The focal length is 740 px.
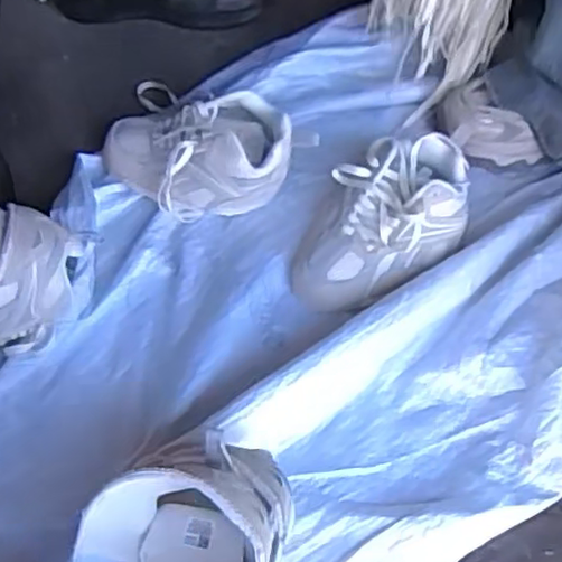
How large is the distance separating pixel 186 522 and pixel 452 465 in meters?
0.305

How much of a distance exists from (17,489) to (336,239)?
436 mm

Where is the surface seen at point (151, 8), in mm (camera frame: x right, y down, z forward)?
(-188, -377, 1132)

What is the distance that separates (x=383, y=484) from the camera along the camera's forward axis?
72.4cm

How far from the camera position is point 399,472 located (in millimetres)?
734

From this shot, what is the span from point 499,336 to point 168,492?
0.411m

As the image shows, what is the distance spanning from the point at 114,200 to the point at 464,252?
0.414 metres

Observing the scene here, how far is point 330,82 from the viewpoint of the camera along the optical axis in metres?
1.064

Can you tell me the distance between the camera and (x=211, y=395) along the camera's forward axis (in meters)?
0.758

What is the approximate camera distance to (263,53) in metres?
1.090

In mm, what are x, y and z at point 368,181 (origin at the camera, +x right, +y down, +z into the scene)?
(95, -103, 855)

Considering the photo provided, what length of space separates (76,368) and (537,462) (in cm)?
48.4

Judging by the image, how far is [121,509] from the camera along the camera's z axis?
0.575 meters

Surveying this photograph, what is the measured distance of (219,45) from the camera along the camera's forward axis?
1.155 metres

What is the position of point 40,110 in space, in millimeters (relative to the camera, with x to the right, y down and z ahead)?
(-320, -218, 1018)

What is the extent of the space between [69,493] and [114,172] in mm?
413

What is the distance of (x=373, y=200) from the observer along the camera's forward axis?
2.790ft

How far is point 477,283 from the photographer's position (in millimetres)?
836
